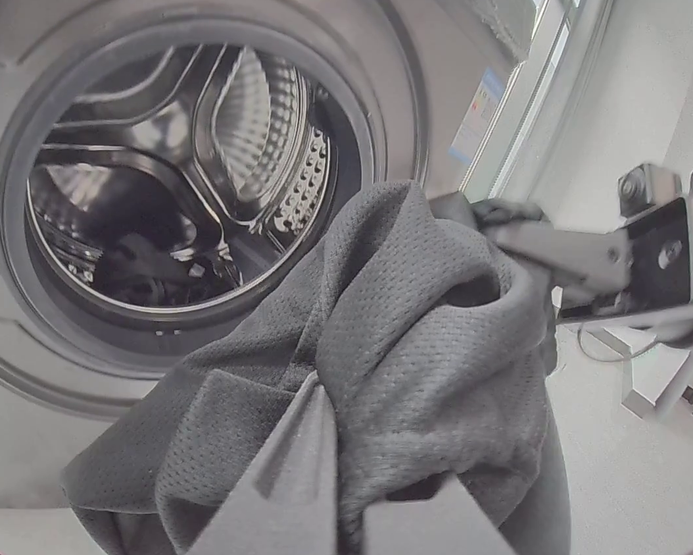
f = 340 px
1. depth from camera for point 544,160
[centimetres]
194.4cm
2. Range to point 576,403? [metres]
1.306m
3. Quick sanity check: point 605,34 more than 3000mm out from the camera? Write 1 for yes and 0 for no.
0
